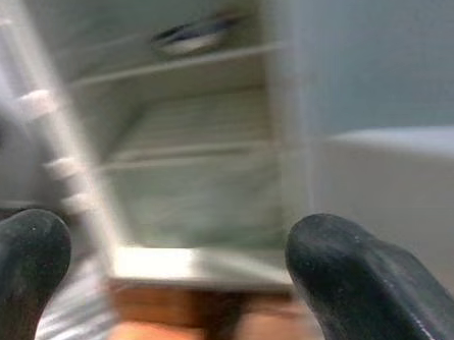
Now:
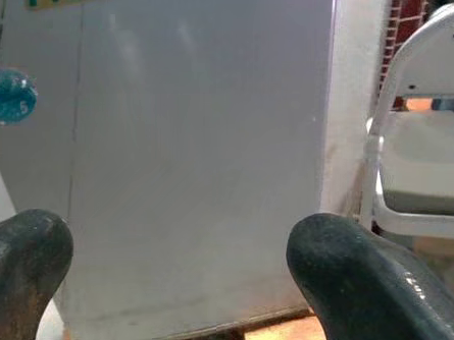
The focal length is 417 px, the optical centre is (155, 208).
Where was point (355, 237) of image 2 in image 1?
on the gripper
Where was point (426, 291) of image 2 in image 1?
on the gripper
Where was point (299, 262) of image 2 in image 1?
on the gripper
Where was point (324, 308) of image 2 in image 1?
on the gripper
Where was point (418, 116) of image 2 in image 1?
out of view
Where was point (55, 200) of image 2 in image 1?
hidden
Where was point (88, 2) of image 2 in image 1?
out of view
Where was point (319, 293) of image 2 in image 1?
on the gripper
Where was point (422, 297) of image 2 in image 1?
on the gripper
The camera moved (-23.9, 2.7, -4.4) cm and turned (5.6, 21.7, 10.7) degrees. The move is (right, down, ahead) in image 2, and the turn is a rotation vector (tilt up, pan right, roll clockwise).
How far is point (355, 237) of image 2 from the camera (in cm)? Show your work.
In image 1: it moves with the camera, so can't triangulate
Estimated depth ≈ 8.2 cm
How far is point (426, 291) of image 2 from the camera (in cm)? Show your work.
In image 1: it moves with the camera, so can't triangulate
Estimated depth ≈ 6.5 cm
